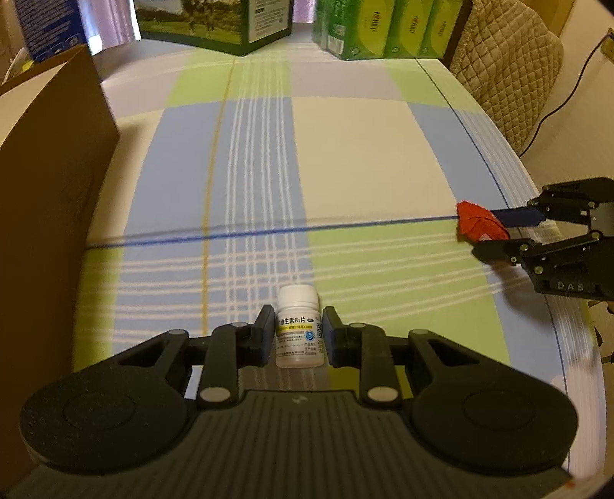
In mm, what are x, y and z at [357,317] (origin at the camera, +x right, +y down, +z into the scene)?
(34, 43, 179)

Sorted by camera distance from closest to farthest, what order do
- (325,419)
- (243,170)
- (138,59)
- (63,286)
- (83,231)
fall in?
(325,419) < (63,286) < (83,231) < (243,170) < (138,59)

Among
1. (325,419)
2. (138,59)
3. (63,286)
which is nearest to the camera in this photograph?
(325,419)

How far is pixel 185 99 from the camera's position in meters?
0.280

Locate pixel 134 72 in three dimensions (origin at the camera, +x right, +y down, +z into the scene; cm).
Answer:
(-26.0, -27.2, 32.0)

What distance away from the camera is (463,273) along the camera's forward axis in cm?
19.7

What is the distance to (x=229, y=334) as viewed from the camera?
0.095 metres

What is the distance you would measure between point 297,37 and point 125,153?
0.308m

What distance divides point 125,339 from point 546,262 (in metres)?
0.283

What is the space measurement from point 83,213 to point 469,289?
29.8cm

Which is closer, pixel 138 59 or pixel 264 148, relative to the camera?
pixel 264 148

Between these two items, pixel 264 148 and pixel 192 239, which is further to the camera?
pixel 264 148

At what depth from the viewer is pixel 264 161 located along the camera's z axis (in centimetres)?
23.8

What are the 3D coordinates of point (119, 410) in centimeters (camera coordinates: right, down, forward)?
(-4.2, 3.6, 4.8)

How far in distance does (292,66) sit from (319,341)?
33.3 centimetres

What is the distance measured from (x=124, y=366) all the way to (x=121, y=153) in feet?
0.776

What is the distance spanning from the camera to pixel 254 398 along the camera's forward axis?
60 mm

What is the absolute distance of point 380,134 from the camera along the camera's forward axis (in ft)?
0.854

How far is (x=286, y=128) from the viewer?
10.18 inches

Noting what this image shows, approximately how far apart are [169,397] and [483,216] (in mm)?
239

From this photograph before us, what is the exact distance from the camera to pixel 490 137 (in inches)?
10.94

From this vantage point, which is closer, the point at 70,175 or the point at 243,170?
the point at 70,175

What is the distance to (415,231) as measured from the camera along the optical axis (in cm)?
21.1
